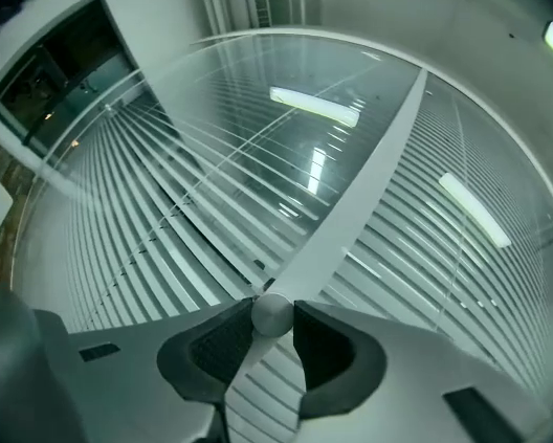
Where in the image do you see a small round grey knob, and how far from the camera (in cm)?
[272, 310], 10.4 cm

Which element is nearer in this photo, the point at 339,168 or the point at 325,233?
the point at 325,233

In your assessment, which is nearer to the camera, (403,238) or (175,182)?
(403,238)

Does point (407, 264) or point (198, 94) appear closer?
point (407, 264)

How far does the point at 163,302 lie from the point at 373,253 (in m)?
0.236

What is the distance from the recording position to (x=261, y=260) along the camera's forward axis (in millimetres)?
160

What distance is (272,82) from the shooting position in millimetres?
315

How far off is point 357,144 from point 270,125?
0.469 ft

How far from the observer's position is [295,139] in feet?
0.728

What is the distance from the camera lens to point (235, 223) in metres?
0.177

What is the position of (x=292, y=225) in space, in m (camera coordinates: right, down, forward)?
(0.018, 0.005, 0.172)

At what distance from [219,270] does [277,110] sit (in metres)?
0.284

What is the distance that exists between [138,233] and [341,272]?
0.859ft

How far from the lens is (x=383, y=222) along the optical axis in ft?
0.528

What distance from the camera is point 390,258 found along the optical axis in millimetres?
144

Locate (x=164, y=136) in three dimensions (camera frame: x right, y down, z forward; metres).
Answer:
(-0.231, -0.176, 0.262)

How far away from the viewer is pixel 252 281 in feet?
0.500

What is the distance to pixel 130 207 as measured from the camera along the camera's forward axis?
7.80 inches
